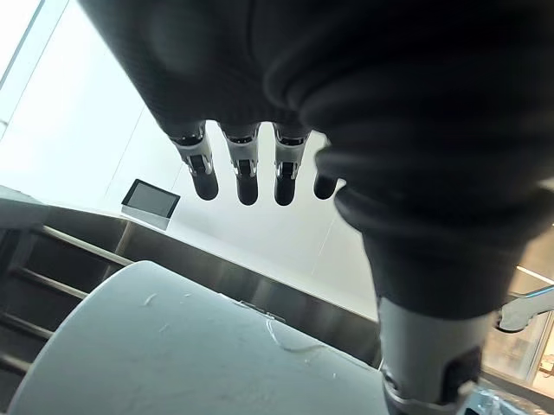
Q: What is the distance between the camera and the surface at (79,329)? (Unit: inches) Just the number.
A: 2.7
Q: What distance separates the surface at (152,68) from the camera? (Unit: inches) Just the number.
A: 2.9
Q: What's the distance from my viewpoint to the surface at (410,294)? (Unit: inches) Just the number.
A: 2.4
